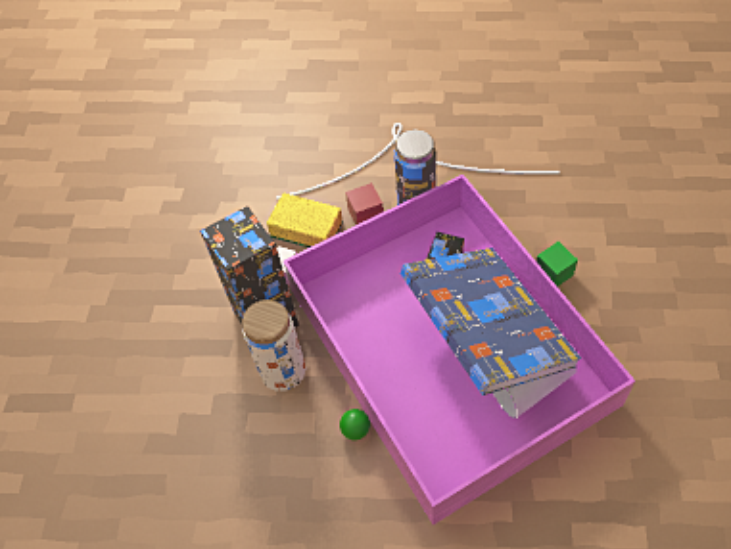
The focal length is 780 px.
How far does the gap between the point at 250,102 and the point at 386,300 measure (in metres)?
0.48

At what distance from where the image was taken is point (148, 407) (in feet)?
3.56

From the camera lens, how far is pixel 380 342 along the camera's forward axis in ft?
3.63

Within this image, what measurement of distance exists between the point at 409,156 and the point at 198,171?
395mm

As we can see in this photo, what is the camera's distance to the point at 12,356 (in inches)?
45.04

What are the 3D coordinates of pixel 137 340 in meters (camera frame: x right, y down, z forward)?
(-0.321, 0.093, 1.142)

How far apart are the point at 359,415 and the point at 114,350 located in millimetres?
374

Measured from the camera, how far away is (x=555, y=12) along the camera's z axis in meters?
1.47

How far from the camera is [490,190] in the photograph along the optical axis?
1.24 m

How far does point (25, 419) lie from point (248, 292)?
35.6 cm

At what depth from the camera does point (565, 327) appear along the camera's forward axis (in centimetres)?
107.6

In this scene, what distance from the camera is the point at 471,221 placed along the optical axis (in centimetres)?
121.0

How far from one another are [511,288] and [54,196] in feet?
2.46

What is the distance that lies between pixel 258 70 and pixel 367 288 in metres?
0.52

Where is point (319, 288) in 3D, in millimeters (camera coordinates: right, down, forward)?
(-66, 21, 1163)

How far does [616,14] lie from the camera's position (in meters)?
1.46

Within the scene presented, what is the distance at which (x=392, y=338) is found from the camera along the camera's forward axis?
1109mm

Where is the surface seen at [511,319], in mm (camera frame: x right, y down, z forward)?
(192, 59, 1018)
